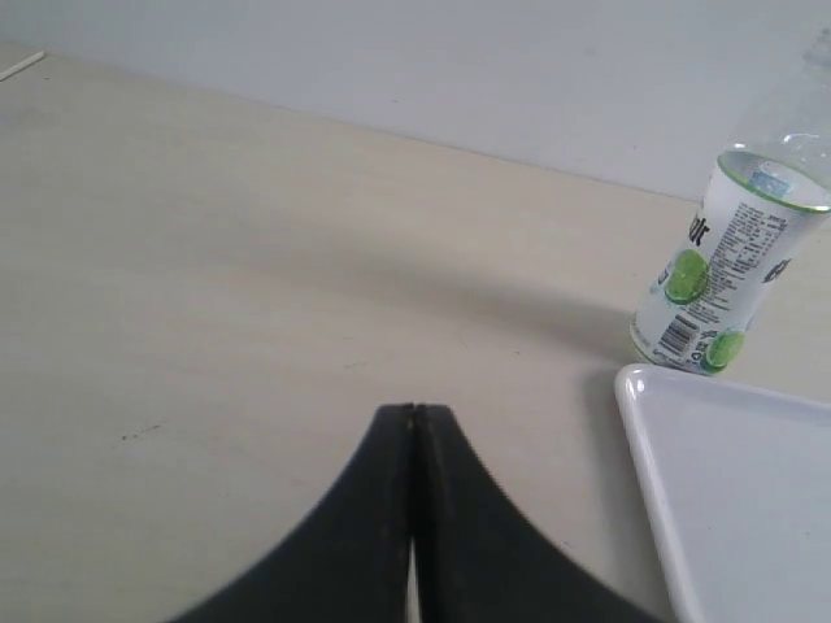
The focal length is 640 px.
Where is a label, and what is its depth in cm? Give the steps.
Pixel: (694, 318)
Edges: (675, 367), (783, 167)
Size in pixels = √((783 - 675)² + (367 - 167)²) = 227 px
Physical size ≈ 14.0 cm
Distance = focal length · physical size / size in pixels = 640 · 14.0 / 227 = 39.5 cm
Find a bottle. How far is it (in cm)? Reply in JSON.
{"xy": [766, 197], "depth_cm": 35.7}
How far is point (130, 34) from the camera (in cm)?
61.0
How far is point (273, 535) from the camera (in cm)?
27.8
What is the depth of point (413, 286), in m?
0.45
